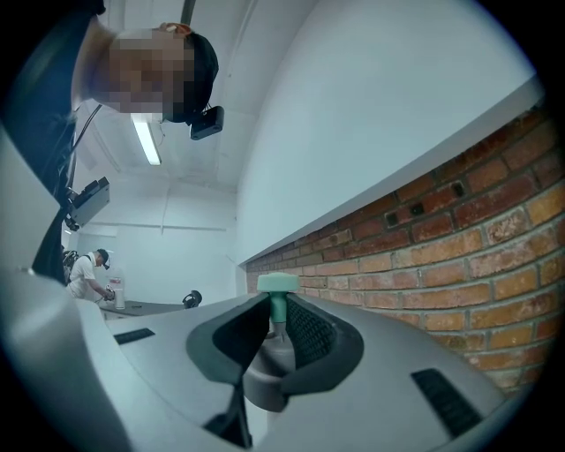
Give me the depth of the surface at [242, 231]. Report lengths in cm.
177.9 centimetres
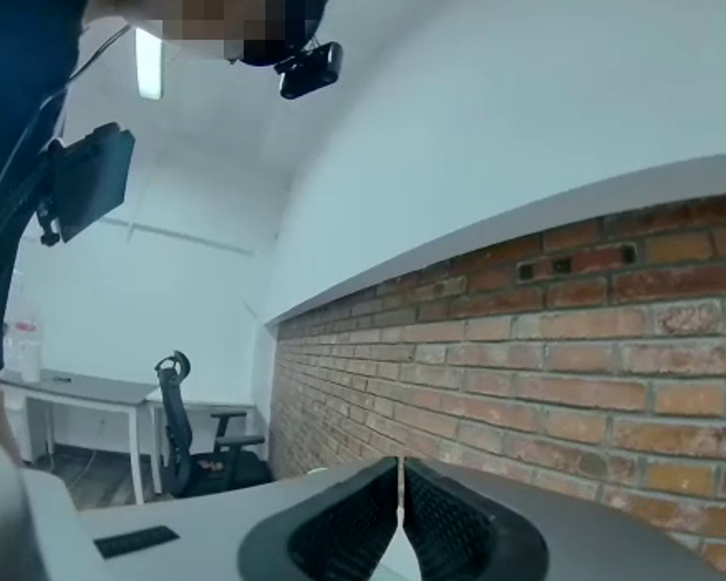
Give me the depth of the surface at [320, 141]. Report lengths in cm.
198.4 centimetres
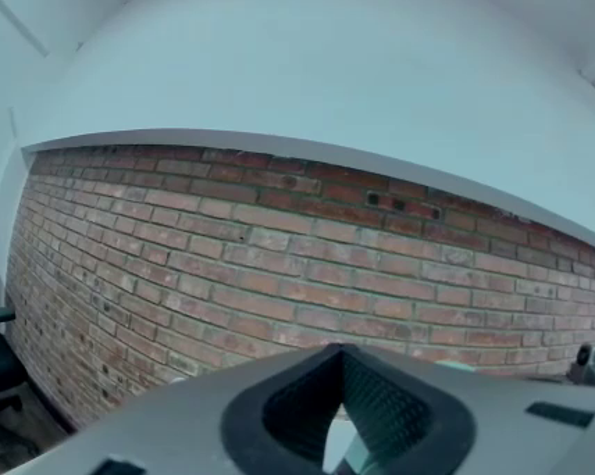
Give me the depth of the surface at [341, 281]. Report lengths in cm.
52.2 centimetres
